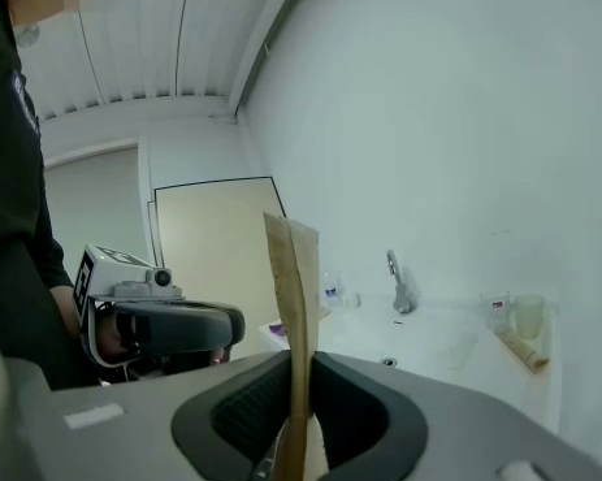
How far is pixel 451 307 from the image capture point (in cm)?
55.0

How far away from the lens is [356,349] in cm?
71.3

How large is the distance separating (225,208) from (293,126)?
0.714 metres

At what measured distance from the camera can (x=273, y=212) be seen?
1.481 meters

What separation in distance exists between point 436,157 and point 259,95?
5.366 ft

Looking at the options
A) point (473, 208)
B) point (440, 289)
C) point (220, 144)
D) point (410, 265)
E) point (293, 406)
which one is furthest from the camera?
point (220, 144)

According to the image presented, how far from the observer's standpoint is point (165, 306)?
11.0 centimetres

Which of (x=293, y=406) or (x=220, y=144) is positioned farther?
(x=220, y=144)

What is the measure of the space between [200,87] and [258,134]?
0.821m

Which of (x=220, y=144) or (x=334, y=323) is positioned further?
(x=220, y=144)

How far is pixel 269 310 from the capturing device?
1222mm

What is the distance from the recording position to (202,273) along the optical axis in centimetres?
113.2

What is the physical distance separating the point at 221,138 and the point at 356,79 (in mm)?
1523

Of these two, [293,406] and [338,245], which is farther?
[338,245]

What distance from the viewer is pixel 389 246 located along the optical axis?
772 mm

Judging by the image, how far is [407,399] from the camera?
0.051m

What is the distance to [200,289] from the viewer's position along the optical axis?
109.8 cm

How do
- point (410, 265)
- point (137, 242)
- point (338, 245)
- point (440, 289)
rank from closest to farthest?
point (440, 289) < point (410, 265) < point (338, 245) < point (137, 242)

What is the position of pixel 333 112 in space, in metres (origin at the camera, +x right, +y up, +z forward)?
(0.156, 0.642, 0.892)

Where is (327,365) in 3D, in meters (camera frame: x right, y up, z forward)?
(0.012, -0.060, 0.083)

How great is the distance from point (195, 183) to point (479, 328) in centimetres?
168.4

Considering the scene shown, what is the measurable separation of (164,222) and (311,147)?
102.2 cm

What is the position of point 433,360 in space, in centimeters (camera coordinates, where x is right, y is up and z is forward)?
(42.2, -37.7, 48.3)
